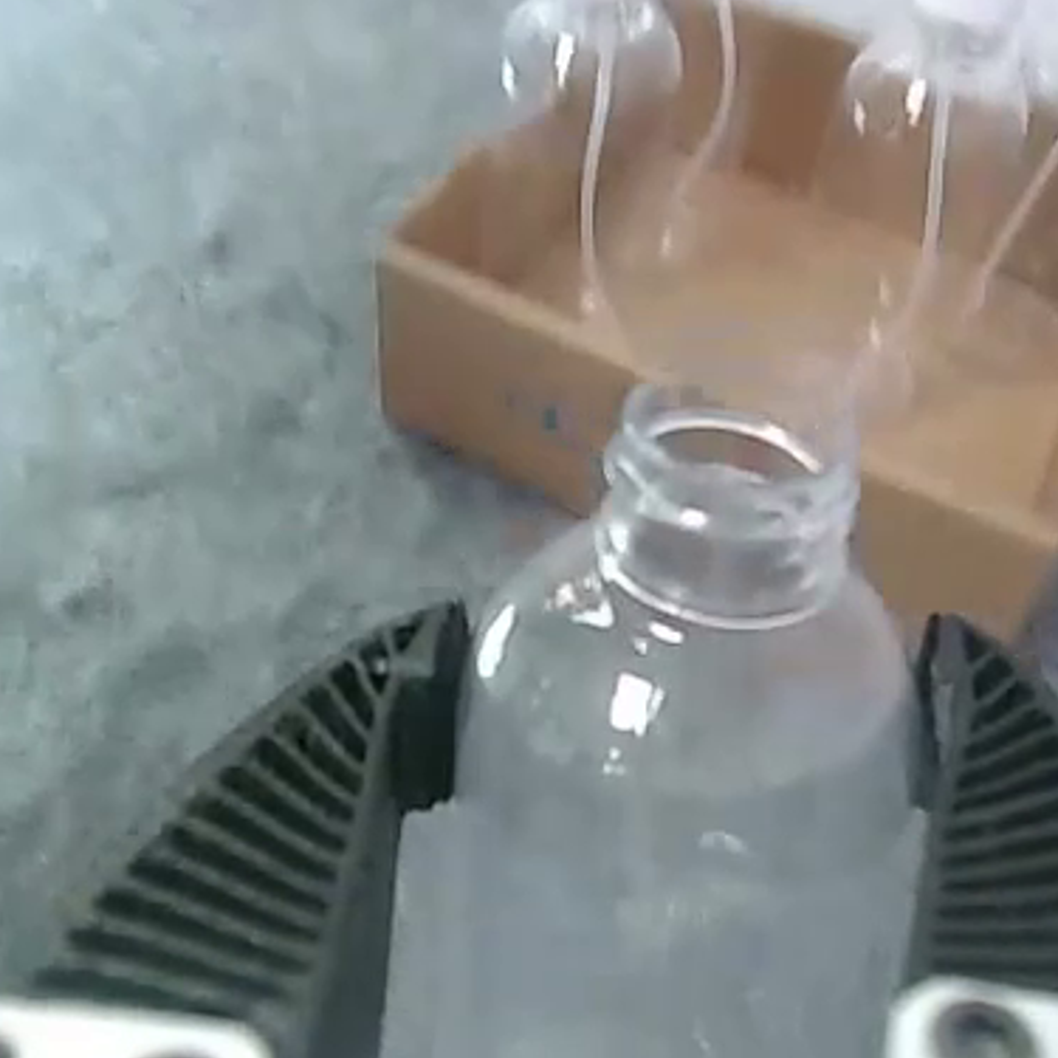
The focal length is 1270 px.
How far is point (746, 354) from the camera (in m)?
0.342
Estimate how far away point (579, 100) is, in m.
0.279
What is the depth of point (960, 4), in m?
0.261
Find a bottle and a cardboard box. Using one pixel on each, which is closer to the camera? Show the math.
Bottle: at (686, 799), depth ≈ 11.2 cm
Cardboard box: at (486, 382), depth ≈ 28.5 cm
Depths: 11.2 < 28.5
Closer to the camera: bottle
